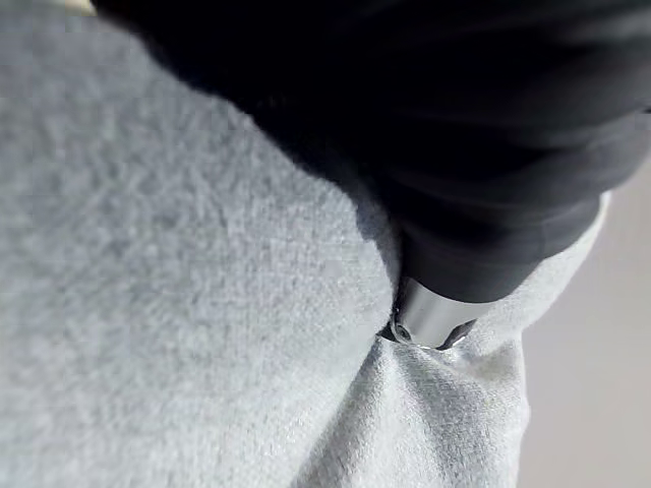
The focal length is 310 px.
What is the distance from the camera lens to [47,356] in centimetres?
4.6

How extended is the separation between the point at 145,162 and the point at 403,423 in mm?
93

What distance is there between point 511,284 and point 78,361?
86 mm

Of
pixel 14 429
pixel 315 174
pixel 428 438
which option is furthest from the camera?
pixel 428 438

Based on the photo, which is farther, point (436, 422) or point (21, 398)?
point (436, 422)

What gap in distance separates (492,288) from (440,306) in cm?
1.3

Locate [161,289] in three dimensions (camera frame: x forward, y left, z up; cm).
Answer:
(5.5, 3.1, -0.6)

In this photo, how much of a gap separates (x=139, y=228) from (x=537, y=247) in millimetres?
77

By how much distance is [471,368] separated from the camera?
10.3cm

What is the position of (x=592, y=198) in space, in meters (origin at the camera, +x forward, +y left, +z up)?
(0.060, -0.051, 0.011)

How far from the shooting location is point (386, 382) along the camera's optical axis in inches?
3.62

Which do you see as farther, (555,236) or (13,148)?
(555,236)

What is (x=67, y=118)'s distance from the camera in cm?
4.5

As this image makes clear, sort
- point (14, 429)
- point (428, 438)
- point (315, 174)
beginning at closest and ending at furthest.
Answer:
point (14, 429), point (315, 174), point (428, 438)

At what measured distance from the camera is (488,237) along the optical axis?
0.206 feet

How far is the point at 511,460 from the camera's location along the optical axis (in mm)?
98

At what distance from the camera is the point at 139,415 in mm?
54

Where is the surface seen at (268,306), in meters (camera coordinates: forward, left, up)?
(0.066, 0.014, -0.011)

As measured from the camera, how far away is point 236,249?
0.060 metres

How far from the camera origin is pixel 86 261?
4.9cm

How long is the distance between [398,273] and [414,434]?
0.051 meters

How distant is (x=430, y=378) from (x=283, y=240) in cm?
6.7

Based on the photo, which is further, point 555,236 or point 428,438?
point 428,438
